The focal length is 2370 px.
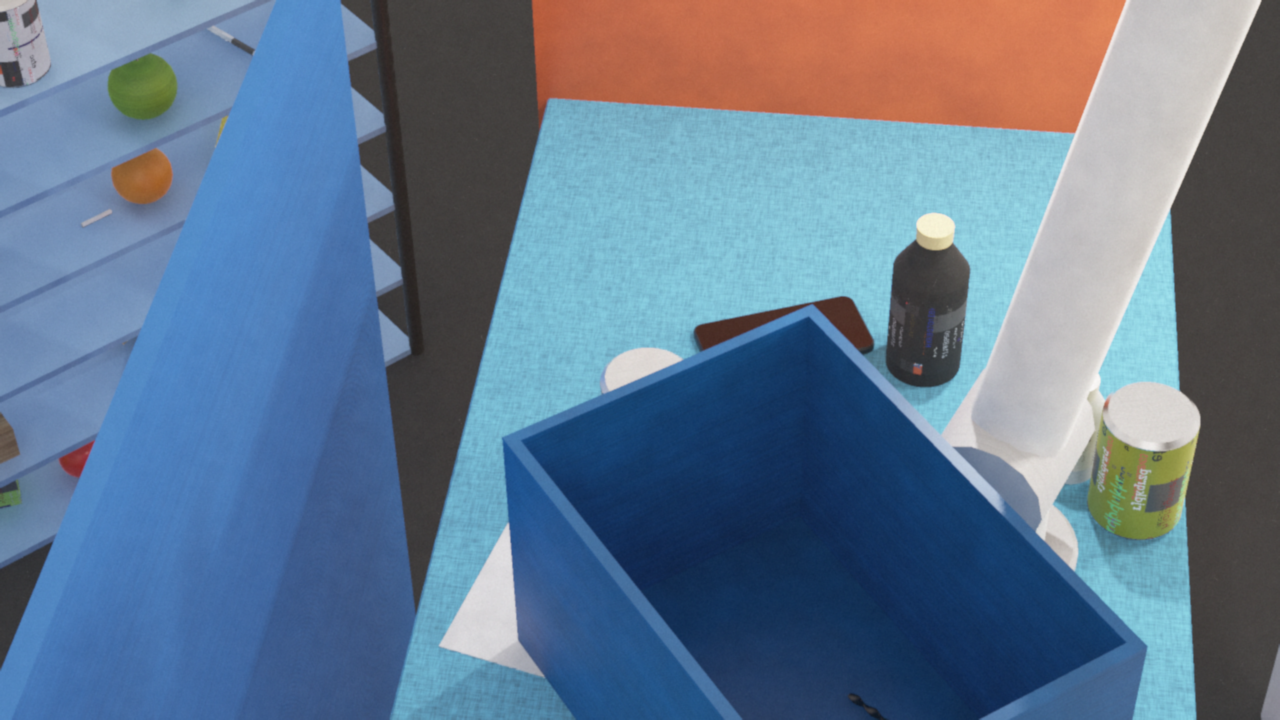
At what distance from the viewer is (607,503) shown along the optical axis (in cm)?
173.9

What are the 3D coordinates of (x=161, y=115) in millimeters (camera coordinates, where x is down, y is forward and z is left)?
(-291, 2818, 570)

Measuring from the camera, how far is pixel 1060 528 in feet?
5.991

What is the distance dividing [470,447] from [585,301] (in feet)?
0.654

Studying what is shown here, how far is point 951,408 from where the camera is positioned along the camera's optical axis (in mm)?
1973

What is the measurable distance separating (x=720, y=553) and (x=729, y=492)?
0.066 metres

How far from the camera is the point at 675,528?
180.3cm

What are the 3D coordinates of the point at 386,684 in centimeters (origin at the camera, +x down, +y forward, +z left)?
(37.6, 274.4, 29.4)

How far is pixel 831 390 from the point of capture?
174.5cm

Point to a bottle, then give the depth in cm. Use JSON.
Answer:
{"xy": [928, 306], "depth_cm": 192.8}

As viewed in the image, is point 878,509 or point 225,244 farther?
point 225,244

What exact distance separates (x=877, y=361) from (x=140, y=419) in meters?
0.631

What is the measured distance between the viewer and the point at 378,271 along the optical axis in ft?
10.499

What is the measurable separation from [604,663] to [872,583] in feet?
0.884

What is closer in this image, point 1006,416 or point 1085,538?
point 1006,416

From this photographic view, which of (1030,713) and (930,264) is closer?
(1030,713)

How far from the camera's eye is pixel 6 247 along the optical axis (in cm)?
284.8

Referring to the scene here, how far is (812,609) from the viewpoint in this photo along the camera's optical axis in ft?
5.946
